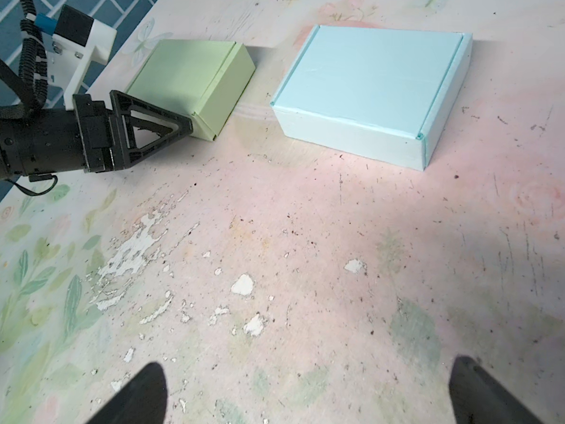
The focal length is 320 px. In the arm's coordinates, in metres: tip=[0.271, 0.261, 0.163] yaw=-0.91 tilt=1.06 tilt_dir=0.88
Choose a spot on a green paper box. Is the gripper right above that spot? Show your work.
Green paper box: pixel (192, 84)
Going straight down, the gripper lands at: (384, 390)
Error right in the image ≈ -0.173 m
Error up in the image ≈ 0.294 m
Image right, in the arm's axes = (cos(yaw), sin(yaw)) = (cos(-0.91), sin(-0.91)) = (0.614, -0.790)
Image up, in the arm's axes = (-sin(yaw), cos(yaw)) = (0.790, 0.614)
Move = error right * image right + error up * image up = -0.173 * (0.614, -0.790) + 0.294 * (0.790, 0.614) = (0.126, 0.317) m
Target = tip + move = (0.271, 0.261) + (0.126, 0.317) = (0.397, 0.578) m
Distance to move = sqrt(0.126^2 + 0.317^2) = 0.341 m
Lined up (within 0.02 m)? 0.341 >= 0.02, so no
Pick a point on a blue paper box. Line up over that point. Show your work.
Blue paper box: pixel (369, 80)
Going straight down, the gripper lands at: (384, 390)
Error right in the image ≈ 0.028 m, ignoring height (the point only appears left of the landing spot because of the viewpoint)
Error up in the image ≈ 0.218 m
Image right, in the arm's axes = (cos(yaw), sin(yaw)) = (cos(-0.91), sin(-0.91)) = (0.614, -0.790)
Image up, in the arm's axes = (-sin(yaw), cos(yaw)) = (0.790, 0.614)
Move = error right * image right + error up * image up = 0.028 * (0.614, -0.790) + 0.218 * (0.790, 0.614) = (0.189, 0.112) m
Target = tip + move = (0.271, 0.261) + (0.189, 0.112) = (0.460, 0.373) m
Distance to move = sqrt(0.189^2 + 0.112^2) = 0.220 m
Lined up before the move (within 0.02 m)? 0.220 >= 0.02, so no
